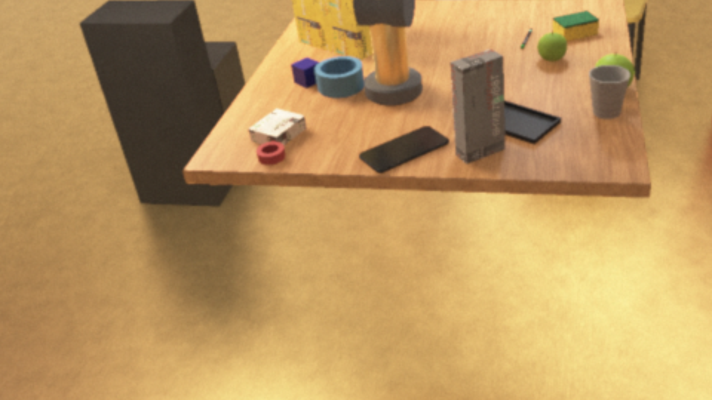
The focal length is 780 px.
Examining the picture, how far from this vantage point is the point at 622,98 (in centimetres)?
139.3

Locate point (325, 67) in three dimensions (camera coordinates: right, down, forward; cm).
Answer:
(-6.4, -28.2, 164.6)

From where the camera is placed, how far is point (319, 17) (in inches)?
69.21

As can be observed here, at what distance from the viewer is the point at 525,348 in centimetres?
213.1

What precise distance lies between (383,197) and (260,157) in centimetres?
139.8

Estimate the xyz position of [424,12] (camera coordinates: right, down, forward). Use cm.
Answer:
(17.3, -47.3, 192.7)

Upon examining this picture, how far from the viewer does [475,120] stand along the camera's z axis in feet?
4.30

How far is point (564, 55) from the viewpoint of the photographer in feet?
5.30

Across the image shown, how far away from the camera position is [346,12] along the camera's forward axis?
168.9 cm

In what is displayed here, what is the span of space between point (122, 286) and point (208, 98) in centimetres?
68.9

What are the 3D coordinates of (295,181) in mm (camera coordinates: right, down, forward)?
(-106, -34, 1404)

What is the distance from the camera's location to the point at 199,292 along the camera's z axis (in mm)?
2505

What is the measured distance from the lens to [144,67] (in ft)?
8.46

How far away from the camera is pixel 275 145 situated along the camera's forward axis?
1.45 meters
